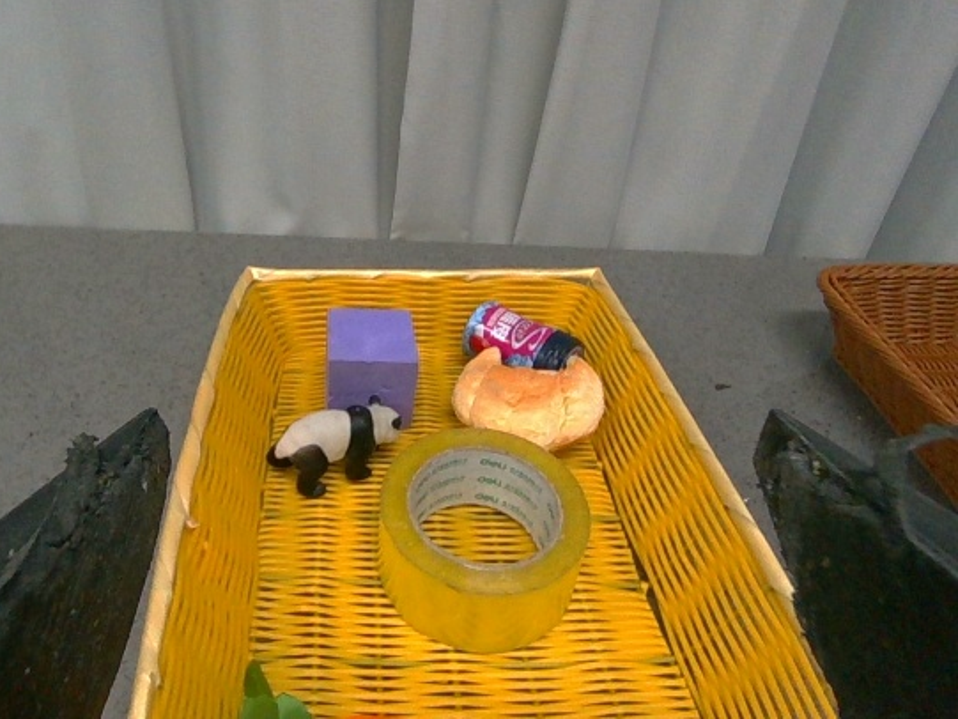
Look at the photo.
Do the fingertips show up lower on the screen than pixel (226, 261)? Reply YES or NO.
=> YES
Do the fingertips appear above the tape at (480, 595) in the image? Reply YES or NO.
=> YES
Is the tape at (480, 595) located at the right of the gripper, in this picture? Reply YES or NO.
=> YES
